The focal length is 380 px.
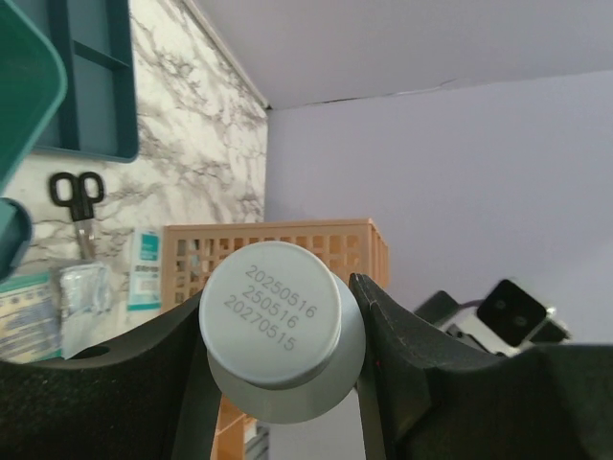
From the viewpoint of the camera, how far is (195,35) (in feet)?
1.95

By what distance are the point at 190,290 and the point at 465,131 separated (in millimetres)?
656

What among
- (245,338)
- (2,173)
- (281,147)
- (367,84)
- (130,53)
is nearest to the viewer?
(245,338)

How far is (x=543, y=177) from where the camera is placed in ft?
2.44

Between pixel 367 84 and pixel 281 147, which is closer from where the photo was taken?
pixel 367 84

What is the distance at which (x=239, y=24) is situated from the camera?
64.5 cm

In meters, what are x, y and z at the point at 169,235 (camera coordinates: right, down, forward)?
(-0.187, 0.000, 0.498)

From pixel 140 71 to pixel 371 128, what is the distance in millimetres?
538

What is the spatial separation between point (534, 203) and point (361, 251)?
503 millimetres

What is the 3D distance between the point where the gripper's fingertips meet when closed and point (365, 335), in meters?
0.05

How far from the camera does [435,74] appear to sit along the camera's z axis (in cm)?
78.0

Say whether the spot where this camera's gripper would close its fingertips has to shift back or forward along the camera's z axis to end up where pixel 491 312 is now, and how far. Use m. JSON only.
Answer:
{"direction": "forward", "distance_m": 0.139}

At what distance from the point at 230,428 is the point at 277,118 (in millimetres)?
701

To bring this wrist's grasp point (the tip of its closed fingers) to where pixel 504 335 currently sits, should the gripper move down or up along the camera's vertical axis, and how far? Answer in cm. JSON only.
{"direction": "down", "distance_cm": 5.8}

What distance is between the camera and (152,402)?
0.07m

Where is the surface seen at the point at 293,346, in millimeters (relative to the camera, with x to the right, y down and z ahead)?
(-4, 26, 88)

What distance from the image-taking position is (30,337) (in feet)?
0.98

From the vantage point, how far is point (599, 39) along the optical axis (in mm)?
671

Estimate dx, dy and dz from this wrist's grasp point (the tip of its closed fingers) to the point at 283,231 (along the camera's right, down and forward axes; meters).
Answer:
(-0.026, -0.023, 0.310)

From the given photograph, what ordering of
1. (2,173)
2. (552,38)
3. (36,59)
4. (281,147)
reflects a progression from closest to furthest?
(2,173)
(36,59)
(552,38)
(281,147)

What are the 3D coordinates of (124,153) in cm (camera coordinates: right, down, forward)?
(-20.7, -9.1, 41.8)

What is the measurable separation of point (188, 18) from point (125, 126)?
259 mm

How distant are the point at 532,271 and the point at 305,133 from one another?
1.890 ft

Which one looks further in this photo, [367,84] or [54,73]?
[367,84]

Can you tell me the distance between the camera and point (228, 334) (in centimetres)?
8.9

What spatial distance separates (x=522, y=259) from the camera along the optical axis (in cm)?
72.9
